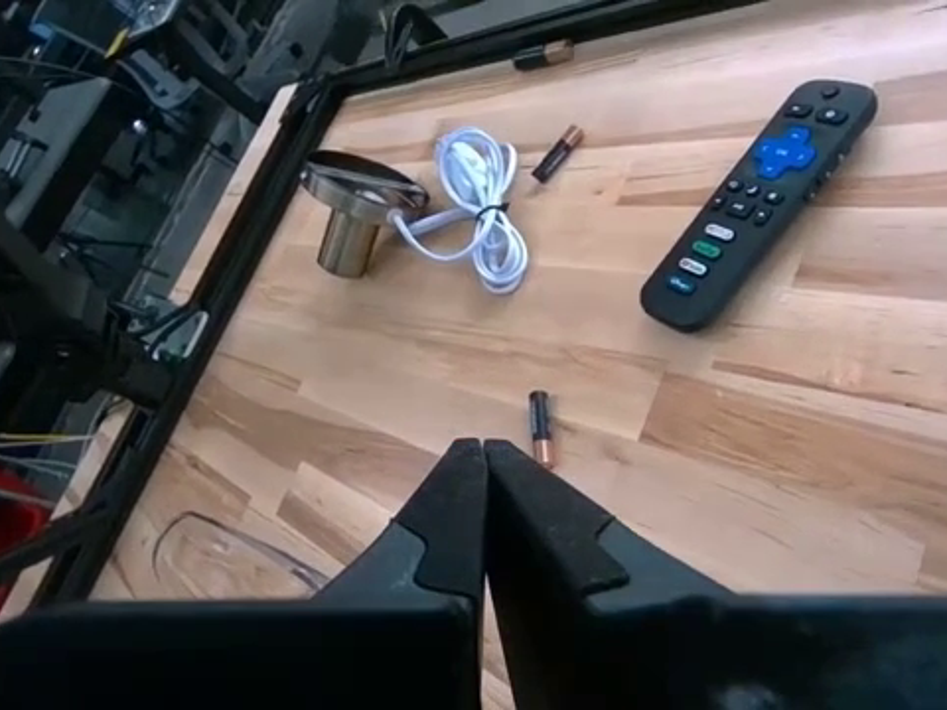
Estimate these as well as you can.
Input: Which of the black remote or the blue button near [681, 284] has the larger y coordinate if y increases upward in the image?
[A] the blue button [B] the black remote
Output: [B] the black remote
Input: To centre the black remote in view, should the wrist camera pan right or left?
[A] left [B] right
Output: [B] right
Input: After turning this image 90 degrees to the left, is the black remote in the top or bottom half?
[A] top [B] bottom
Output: [A] top
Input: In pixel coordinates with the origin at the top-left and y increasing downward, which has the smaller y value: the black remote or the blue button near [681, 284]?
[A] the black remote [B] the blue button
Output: [A] the black remote
